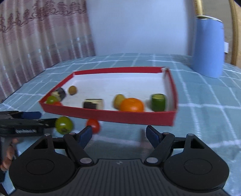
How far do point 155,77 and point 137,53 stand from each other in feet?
1.241

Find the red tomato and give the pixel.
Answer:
(93, 126)

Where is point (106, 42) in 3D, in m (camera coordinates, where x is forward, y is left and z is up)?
(1.188, 0.154, 0.681)

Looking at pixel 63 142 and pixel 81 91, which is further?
pixel 81 91

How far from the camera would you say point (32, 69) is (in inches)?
32.67

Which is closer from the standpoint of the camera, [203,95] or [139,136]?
[139,136]

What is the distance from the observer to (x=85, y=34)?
4.000 ft

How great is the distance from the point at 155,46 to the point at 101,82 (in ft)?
2.827

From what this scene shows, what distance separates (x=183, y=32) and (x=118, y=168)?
1.080 m

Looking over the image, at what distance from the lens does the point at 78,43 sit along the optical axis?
46.83 inches

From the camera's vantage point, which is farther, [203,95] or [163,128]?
[203,95]

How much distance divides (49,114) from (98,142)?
0.162m

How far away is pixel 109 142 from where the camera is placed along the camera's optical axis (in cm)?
16.8

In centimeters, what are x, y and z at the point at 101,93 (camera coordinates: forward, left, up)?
(28.5, 4.7, 1.7)

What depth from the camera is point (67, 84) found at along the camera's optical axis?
0.348 m

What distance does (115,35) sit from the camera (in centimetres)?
108.7

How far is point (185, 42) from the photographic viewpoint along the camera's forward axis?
2.552ft

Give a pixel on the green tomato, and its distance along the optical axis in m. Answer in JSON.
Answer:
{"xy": [64, 125], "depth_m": 0.175}

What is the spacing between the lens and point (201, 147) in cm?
6.3
